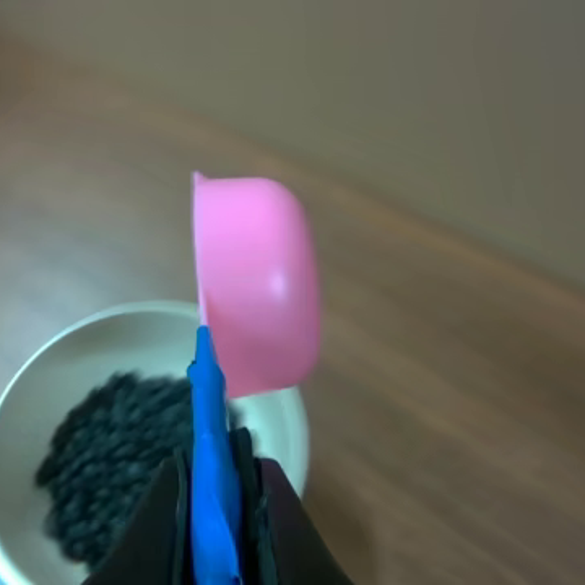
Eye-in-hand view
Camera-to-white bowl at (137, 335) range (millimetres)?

338 mm

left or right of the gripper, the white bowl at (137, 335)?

Left

